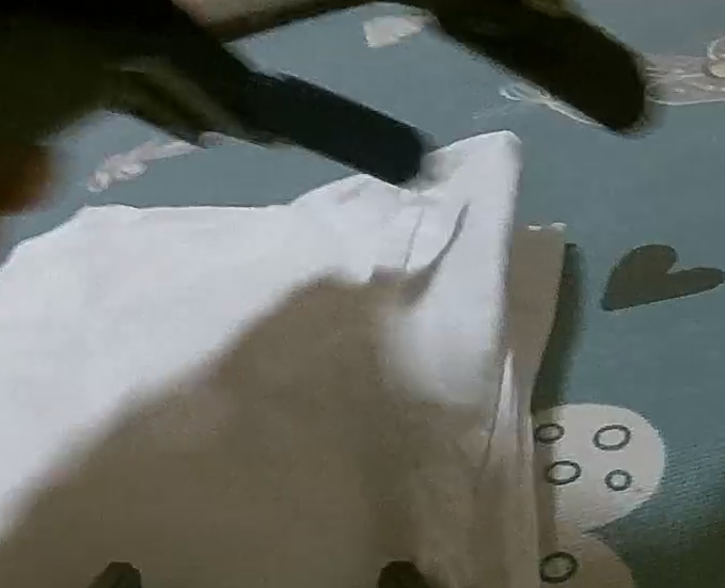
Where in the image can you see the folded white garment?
[248,362]

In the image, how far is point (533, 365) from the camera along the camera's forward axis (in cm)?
21.2

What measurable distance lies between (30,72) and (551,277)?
170mm

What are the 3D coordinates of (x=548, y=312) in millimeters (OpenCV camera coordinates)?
(55, 5, 234)

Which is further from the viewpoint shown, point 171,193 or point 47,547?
point 171,193

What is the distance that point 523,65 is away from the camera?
14.1cm

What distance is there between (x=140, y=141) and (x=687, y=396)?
1.670 feet

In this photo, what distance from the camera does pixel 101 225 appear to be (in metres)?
0.353

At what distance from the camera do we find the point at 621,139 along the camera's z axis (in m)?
0.360

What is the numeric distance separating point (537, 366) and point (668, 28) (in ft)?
1.321

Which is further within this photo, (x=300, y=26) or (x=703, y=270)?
(x=300, y=26)

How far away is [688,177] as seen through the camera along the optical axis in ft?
1.013

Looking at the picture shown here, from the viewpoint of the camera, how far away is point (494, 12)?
0.132 meters

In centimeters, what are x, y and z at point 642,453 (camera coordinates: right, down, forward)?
(6.9, 3.7, 18.6)

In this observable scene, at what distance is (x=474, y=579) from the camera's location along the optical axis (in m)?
0.154

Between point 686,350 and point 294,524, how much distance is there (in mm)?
120

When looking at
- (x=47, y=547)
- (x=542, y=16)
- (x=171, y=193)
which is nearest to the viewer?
(x=542, y=16)

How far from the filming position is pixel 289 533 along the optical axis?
7.06 inches
